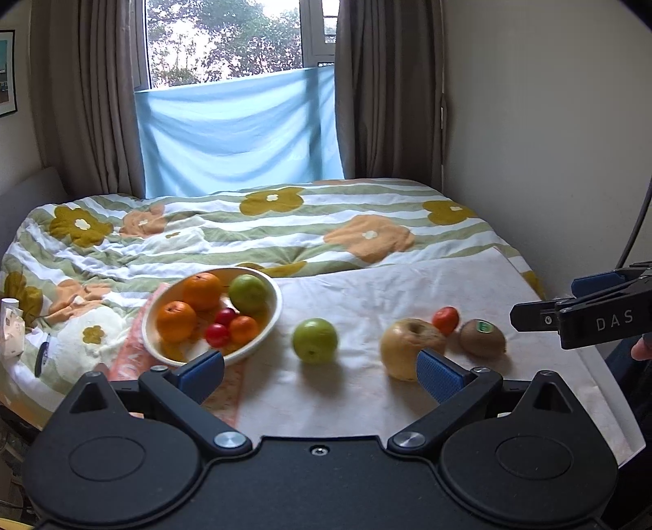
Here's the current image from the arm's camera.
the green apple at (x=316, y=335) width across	51 mm
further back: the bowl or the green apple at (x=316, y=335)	the bowl
